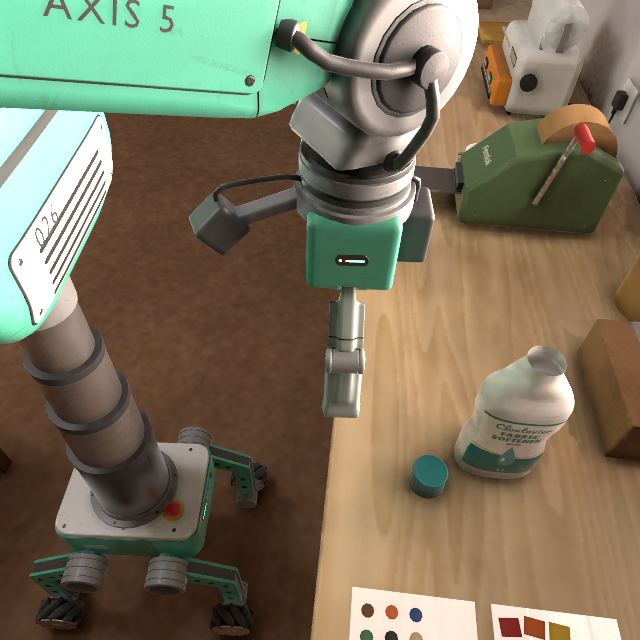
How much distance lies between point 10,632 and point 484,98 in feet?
6.396

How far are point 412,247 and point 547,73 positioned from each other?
4.382 ft

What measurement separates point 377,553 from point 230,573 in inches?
27.41

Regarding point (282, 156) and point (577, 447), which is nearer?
point (577, 447)

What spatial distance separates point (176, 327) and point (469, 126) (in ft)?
4.235

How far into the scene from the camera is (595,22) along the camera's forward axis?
1.597 meters

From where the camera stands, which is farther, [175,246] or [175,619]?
[175,246]

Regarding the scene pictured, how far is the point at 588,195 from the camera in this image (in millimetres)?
1058

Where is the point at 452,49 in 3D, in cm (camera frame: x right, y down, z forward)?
(5.6, -11.5, 22.6)

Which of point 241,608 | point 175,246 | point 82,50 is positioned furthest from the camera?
point 175,246

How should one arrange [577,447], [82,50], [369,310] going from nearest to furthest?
[82,50] < [577,447] < [369,310]

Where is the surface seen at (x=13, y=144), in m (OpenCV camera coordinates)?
(-0.297, -0.170, 0.516)

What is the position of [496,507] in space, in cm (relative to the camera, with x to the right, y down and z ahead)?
(24.3, 25.8, 73.3)

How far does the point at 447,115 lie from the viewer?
4.848 ft

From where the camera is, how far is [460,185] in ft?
3.648

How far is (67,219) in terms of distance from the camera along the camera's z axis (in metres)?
0.627

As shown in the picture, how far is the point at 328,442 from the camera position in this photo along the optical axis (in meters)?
1.773

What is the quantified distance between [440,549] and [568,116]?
823mm

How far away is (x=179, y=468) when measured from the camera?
127.1cm

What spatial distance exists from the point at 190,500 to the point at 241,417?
24.13 inches

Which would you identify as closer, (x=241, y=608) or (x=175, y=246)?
(x=241, y=608)

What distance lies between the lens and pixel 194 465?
127.8 centimetres

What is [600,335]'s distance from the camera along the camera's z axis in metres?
0.838
